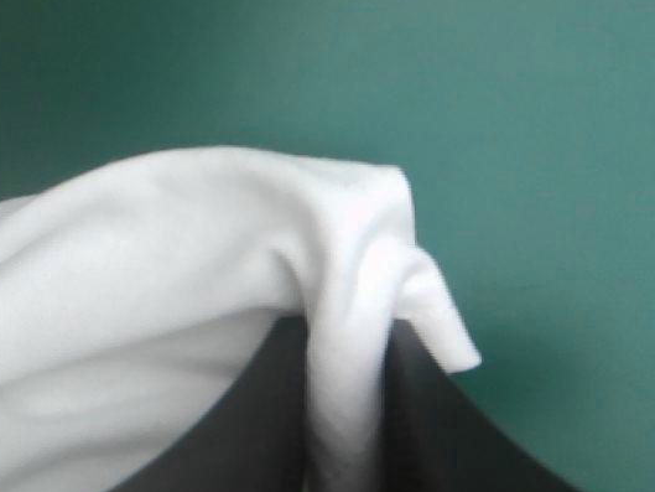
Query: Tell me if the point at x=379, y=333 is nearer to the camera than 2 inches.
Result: Nope.
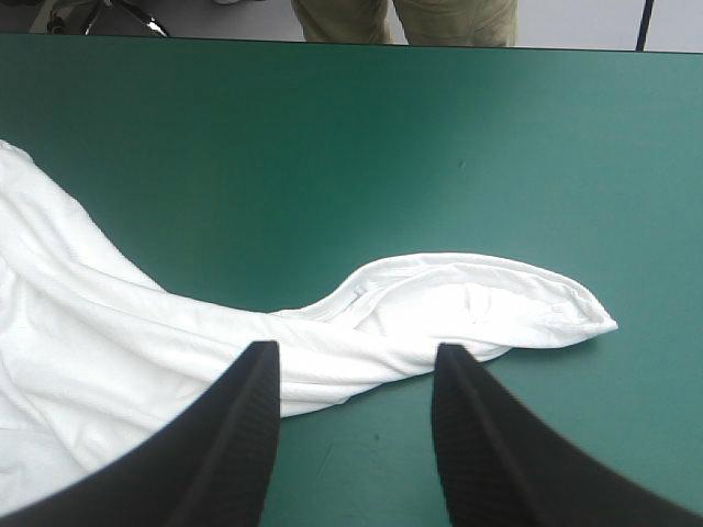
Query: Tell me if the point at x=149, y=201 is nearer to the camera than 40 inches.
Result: Yep.
